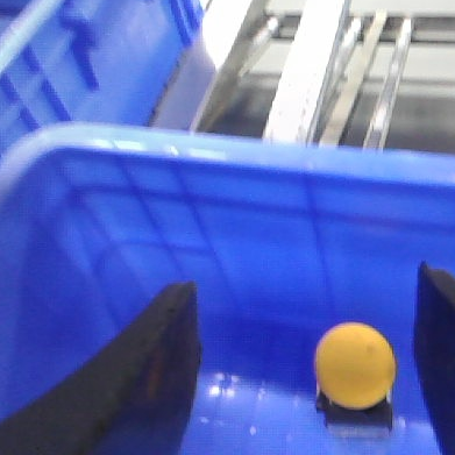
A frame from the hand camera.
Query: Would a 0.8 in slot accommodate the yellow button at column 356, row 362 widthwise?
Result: nope
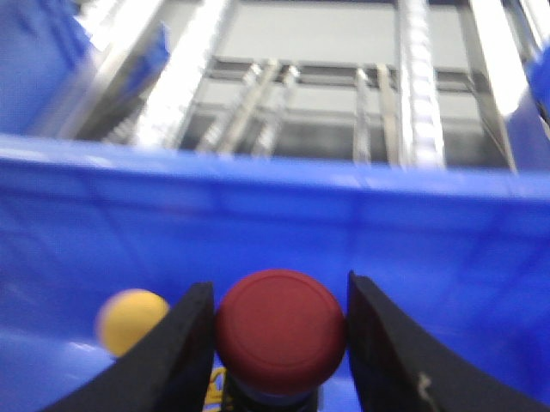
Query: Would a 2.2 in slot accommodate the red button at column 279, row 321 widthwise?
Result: yep
